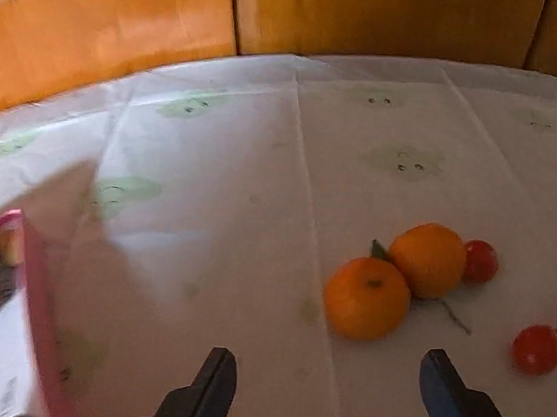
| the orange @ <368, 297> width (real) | 39 mm |
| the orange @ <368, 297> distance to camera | 162 mm |
